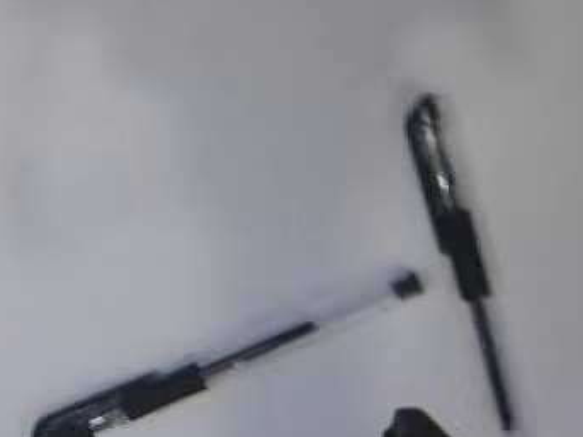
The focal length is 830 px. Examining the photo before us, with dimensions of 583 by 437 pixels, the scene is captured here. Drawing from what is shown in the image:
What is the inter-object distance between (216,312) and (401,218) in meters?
0.073

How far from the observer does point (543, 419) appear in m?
0.293

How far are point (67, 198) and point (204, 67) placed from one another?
2.68 inches

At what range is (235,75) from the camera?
11.60 inches

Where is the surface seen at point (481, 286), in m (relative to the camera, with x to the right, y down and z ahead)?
(0.064, 0.023, 0.287)

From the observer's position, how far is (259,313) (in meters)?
0.295

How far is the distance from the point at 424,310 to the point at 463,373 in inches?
1.02

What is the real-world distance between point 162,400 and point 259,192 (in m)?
0.081

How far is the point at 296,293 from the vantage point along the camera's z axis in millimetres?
295

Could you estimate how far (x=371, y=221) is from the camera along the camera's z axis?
29.4 centimetres

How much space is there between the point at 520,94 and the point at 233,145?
99mm

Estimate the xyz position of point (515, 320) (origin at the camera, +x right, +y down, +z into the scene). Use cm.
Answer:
(7.7, 3.5, 29.3)

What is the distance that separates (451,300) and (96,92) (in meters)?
0.145

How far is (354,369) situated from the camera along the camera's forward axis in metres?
0.295

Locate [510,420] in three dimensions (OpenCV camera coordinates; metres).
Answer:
(0.075, 0.070, 0.290)

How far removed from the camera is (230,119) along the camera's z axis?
0.968ft

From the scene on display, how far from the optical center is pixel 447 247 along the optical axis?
11.30 inches

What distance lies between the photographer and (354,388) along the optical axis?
0.968 feet
